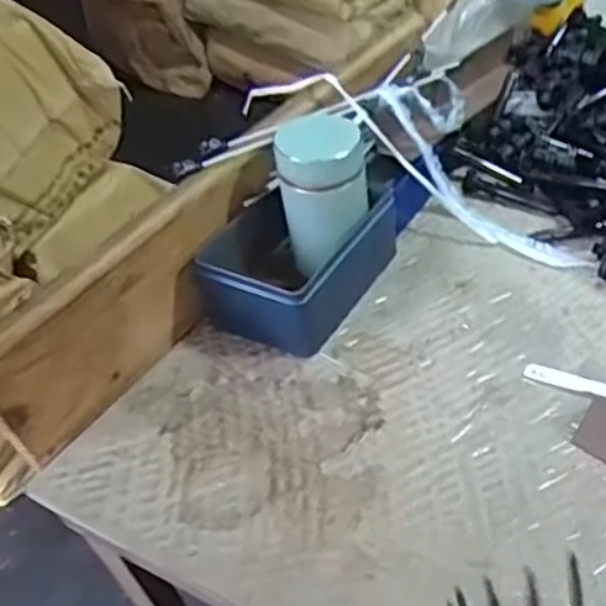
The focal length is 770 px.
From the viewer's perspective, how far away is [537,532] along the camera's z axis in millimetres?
435

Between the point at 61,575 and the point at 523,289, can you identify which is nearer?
the point at 523,289

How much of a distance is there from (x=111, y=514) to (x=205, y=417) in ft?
0.292

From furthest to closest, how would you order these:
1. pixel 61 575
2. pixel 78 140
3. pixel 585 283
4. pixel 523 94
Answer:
pixel 78 140 > pixel 61 575 > pixel 523 94 > pixel 585 283

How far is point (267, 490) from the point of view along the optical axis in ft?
1.623

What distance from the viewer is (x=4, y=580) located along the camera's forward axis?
5.102 feet

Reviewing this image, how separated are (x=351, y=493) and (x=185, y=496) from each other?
0.106 meters

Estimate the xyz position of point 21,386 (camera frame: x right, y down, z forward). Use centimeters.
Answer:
(-16.9, 5.5, 51.5)

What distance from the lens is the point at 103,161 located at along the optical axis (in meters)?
1.758

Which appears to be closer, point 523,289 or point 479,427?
point 479,427

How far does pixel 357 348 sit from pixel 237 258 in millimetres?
130

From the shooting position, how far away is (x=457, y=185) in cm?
71.1

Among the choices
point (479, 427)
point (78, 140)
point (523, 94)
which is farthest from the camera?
point (78, 140)

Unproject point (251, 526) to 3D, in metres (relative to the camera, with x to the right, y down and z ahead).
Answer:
(-0.030, 0.139, 0.479)

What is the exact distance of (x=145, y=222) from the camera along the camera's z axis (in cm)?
56.2

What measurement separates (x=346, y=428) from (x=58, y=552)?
118.2 centimetres

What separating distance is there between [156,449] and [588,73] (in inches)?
20.50

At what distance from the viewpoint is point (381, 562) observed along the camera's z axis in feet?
1.448

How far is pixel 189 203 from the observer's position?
0.593 m

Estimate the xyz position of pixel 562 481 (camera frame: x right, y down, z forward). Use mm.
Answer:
(165, 114, 462)

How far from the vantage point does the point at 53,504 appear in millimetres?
527

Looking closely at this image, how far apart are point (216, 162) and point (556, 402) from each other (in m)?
0.306

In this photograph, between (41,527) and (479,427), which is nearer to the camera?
(479,427)
